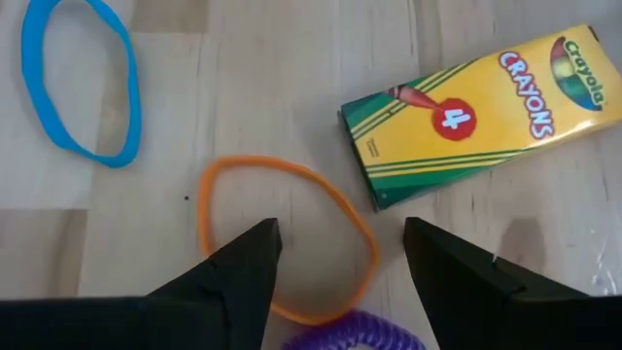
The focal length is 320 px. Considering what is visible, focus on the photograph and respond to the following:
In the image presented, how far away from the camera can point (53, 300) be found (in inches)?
1.35

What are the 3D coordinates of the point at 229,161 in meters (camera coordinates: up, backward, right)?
(0.005, -0.113, -0.031)

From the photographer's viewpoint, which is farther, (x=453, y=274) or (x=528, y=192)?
(x=528, y=192)

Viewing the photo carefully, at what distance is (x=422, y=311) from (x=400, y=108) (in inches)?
2.71

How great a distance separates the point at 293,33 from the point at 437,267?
0.099 m

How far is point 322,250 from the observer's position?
4.28 inches

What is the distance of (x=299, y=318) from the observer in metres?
0.103

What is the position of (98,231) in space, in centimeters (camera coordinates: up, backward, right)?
(-2.0, -10.8, -7.6)

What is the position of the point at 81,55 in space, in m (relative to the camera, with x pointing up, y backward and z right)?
(0.046, -0.120, -0.091)

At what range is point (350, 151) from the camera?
0.115 metres

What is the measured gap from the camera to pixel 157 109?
11.6 cm

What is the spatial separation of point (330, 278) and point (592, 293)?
0.091 m

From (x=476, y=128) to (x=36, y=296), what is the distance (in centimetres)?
15.8

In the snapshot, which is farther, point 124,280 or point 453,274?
point 124,280

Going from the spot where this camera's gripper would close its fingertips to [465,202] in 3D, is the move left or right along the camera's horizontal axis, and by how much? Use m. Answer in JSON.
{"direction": "right", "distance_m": 0.043}

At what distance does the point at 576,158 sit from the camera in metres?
0.116

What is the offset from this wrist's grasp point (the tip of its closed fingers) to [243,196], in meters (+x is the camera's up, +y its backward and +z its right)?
(0.011, -0.002, -0.037)

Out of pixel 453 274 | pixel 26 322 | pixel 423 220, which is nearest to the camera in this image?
pixel 26 322

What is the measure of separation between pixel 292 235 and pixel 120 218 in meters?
0.061

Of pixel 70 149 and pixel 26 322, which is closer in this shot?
pixel 26 322

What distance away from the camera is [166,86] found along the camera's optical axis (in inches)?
4.65

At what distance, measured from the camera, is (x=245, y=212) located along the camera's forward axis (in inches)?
4.35

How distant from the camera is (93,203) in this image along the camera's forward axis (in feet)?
0.360

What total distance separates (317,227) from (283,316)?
32mm

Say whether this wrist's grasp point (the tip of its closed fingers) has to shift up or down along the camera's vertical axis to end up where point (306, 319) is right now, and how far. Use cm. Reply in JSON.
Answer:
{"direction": "down", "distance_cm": 2.9}

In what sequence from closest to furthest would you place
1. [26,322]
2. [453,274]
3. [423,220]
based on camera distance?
[26,322] → [453,274] → [423,220]

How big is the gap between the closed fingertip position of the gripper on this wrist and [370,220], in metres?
0.009
